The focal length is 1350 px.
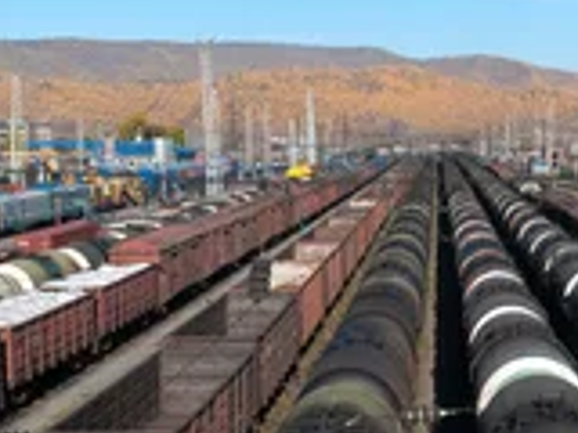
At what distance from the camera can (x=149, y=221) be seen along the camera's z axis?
2751 inches

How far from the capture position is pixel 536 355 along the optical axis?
22.1 m

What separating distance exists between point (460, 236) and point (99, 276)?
49.5 feet

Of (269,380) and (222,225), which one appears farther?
(222,225)

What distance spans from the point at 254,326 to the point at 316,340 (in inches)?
480

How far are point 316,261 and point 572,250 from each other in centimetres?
853

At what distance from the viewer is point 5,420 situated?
3284cm

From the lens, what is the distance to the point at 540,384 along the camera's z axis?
20151 mm

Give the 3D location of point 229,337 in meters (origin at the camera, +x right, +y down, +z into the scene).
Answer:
(-1.27, 2.68, 30.17)

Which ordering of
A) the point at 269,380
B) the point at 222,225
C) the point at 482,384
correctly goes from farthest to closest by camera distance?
the point at 222,225
the point at 269,380
the point at 482,384

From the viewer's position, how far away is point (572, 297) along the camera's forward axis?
3469cm

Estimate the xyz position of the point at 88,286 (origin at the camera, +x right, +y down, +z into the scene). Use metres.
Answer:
(-5.92, 2.12, 41.56)

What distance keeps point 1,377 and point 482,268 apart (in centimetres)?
1370

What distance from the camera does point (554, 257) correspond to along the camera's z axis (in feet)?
139

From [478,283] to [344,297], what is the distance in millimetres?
21159

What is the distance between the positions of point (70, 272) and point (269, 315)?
64.3ft

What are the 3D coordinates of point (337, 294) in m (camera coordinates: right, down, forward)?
(1.85, 2.88, 50.01)

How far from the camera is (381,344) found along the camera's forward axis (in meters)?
24.3

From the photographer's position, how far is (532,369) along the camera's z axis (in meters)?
21.5

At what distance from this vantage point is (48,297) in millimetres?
38421

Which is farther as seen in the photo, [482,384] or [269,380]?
[269,380]

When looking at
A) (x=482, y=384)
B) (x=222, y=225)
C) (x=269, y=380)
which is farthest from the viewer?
(x=222, y=225)
